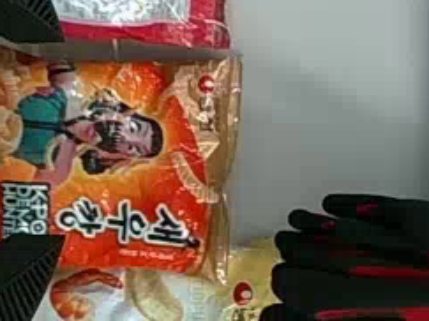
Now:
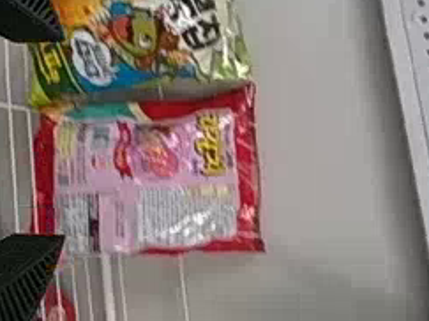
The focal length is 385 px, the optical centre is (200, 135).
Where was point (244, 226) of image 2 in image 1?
[201, 6]
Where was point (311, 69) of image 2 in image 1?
out of view
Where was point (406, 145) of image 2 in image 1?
out of view
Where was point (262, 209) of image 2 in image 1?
out of view
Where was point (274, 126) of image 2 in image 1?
out of view
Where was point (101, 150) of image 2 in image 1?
out of view
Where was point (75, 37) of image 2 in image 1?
out of view
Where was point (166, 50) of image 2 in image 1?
out of view
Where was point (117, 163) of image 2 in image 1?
out of view
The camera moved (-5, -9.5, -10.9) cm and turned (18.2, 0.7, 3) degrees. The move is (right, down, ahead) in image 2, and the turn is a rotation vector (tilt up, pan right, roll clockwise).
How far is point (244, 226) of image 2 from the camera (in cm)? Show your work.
Same point in image 1: (201, 6)
Lens distortion: small
Without the rotation = (201, 6) rotated by (-18.2, -0.7, -3) degrees = (193, 133)
Parallax in y = 133 − 226 = -93 px
Pixels from centre = 133 − 135 = -2 px
Depth = (focal length × move down − pixels from centre × move ahead) ÷ parallax = (385 × (-9.5) − (-2) × (-10.9)) ÷ (-93) = (-3657.5 − 21.8) ÷ (-93) = -3679.3 ÷ (-93) = 39.6 cm
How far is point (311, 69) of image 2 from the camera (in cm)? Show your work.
Same point in image 1: out of view, so can't triangulate
Depth ≈ 40.5 cm
